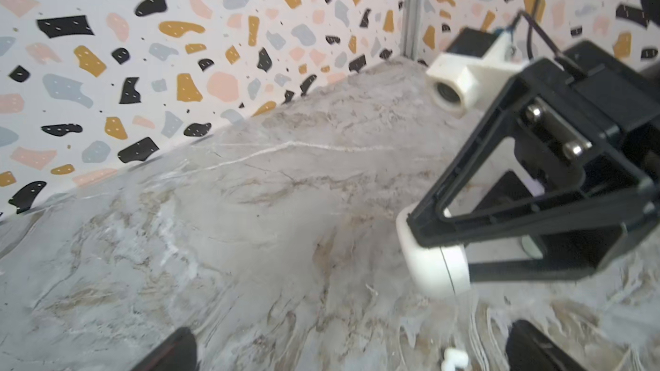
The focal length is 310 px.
Would the earbud located at <453, 360> mostly fit inside a crop of the image's left half?

no

Of the two upright gridlines in a rule-of-thirds overlay, which one, right or left, is closer to the earbud located at <453, 360>?

right

